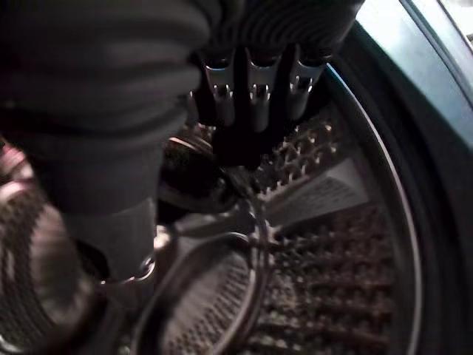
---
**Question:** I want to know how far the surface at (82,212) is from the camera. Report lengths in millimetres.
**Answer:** ~66 mm

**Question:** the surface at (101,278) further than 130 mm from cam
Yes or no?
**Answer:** no

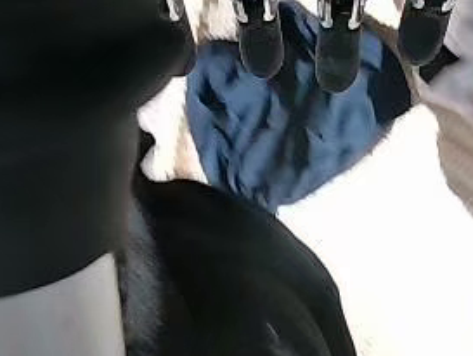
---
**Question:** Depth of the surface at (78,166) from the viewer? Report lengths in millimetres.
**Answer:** ~67 mm

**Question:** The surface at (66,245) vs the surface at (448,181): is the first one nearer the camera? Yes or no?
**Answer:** yes

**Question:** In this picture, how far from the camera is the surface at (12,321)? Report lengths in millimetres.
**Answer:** ~76 mm

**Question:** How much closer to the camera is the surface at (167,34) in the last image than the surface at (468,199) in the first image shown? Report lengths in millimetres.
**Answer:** 37 mm

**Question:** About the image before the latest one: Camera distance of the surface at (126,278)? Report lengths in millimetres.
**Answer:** ~91 mm

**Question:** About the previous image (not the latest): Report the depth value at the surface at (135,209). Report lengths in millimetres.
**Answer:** ~71 mm

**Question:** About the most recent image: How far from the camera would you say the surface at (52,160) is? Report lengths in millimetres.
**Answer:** ~65 mm

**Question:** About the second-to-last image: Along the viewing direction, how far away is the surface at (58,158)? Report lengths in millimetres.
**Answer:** ~54 mm

